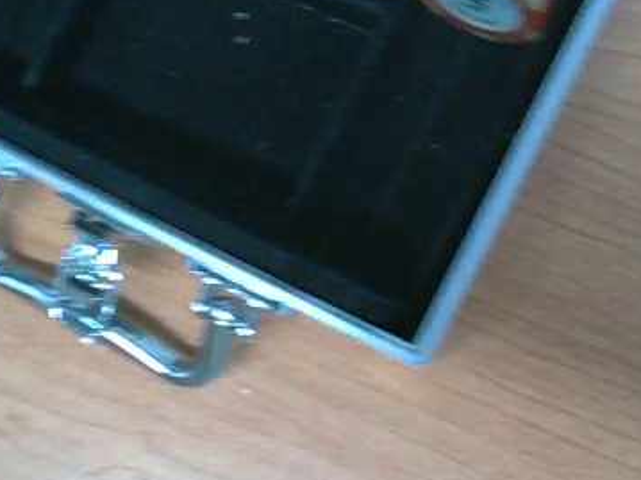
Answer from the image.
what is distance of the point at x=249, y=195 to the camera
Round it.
The point at x=249, y=195 sits about 22 centimeters away.
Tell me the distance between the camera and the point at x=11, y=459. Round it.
Looks like 23 centimeters.
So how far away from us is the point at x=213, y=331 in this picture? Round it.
It's 20 centimeters away.
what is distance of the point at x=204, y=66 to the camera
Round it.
Around 23 centimeters.
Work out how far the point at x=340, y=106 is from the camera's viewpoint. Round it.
Close to 22 centimeters.
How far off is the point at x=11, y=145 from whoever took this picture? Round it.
I'd estimate 21 centimeters.
